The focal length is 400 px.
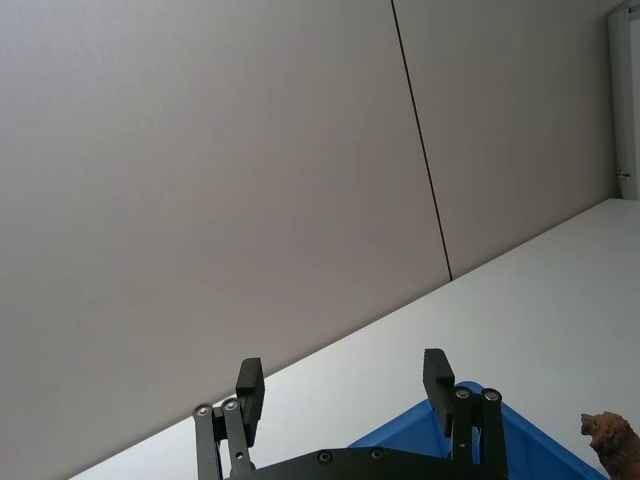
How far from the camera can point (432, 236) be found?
2.179 feet

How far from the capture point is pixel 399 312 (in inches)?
25.12

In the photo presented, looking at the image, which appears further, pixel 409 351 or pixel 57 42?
pixel 409 351

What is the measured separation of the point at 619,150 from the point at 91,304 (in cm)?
95.6

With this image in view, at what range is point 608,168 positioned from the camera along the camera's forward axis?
80.3cm

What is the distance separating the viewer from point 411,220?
0.642 metres

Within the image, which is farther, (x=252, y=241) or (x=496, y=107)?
(x=496, y=107)

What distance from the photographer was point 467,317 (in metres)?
0.580

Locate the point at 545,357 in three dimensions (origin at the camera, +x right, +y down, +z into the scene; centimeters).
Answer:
(26.6, 14.6, 46.4)

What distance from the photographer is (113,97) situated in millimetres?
451

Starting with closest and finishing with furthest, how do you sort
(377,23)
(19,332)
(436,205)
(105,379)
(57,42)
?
(57,42) → (19,332) → (105,379) → (377,23) → (436,205)

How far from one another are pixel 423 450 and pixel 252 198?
35.6cm

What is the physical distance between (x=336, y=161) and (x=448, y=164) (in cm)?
20.4

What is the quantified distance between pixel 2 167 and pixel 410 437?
49.6 cm

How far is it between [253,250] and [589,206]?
2.297ft

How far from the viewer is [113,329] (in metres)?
0.492

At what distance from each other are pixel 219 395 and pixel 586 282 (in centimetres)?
56.1

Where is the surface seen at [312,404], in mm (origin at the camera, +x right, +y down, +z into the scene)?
(-12, 215, 497)

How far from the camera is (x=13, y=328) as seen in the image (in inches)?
17.68

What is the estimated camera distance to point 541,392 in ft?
1.380

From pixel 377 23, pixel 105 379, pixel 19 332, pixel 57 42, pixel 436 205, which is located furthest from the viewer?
pixel 436 205

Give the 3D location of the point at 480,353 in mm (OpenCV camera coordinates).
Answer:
(203, 152, 502)

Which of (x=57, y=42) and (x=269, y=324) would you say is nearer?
(x=57, y=42)
